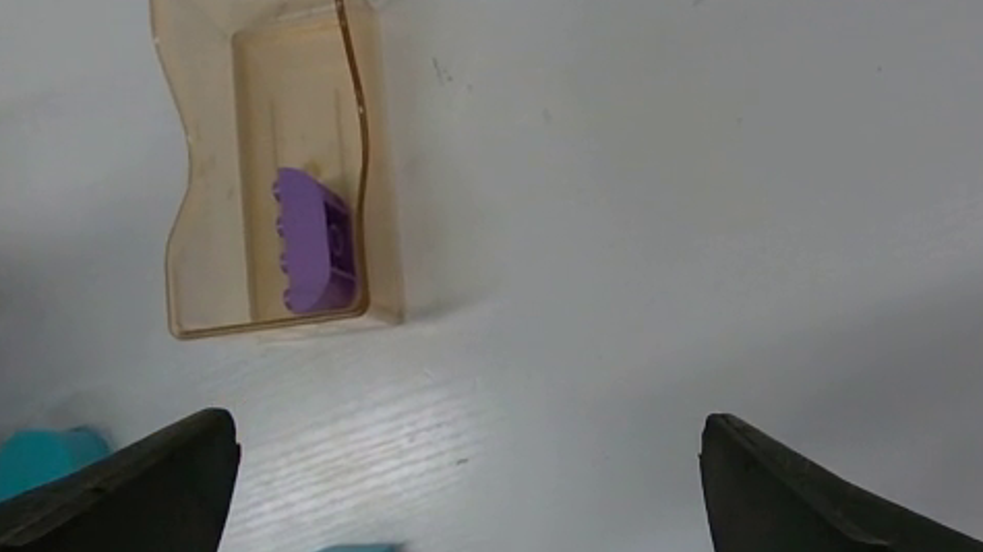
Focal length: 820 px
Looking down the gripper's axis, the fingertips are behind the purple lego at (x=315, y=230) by 0.165m.
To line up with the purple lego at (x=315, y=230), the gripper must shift left.
